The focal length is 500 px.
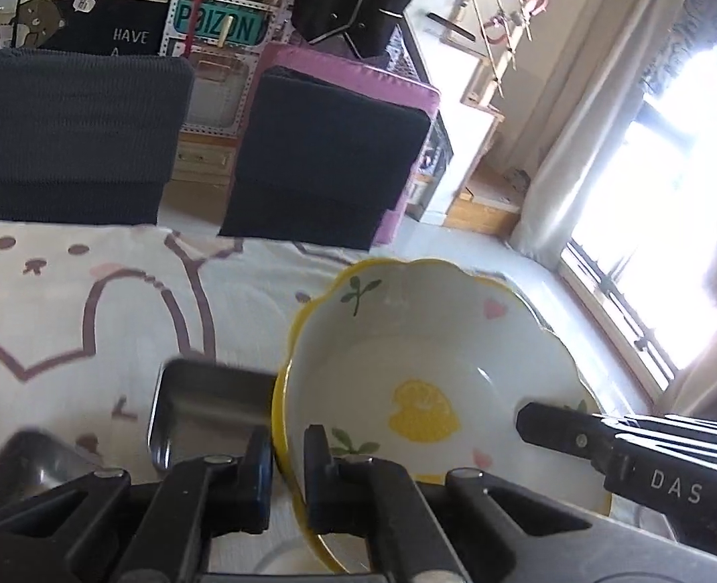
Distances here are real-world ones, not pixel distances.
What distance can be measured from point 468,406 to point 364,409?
1.95 inches

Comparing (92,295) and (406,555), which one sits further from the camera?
(92,295)

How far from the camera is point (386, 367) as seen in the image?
0.20 meters

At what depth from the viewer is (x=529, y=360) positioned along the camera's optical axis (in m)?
0.21

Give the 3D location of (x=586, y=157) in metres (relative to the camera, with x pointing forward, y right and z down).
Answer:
(2.591, 1.321, -0.771)

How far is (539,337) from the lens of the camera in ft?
0.69

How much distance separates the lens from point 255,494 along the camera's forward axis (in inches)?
3.64

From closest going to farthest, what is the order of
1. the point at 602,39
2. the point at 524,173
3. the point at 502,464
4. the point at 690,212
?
the point at 502,464 → the point at 690,212 → the point at 602,39 → the point at 524,173

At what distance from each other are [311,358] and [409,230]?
7.925ft

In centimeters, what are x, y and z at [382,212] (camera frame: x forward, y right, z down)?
(118.2, 5.8, -18.8)

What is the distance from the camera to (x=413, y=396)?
0.20 m

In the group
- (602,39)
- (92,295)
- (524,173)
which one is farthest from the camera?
(524,173)

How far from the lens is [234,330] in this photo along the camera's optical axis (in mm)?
492

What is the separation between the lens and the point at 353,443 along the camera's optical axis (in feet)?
0.59

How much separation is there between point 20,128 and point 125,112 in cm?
19.7

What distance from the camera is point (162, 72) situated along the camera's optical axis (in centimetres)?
77.2

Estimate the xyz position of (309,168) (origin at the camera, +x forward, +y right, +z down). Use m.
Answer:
(1.067, -0.102, -0.268)

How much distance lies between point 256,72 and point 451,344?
6.019 ft

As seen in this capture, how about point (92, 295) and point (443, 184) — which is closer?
point (92, 295)

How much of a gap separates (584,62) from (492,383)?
311.5 centimetres

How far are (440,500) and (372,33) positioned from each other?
79.87 inches

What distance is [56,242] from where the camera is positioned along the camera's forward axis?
0.48 metres

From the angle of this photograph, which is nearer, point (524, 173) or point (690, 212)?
point (690, 212)
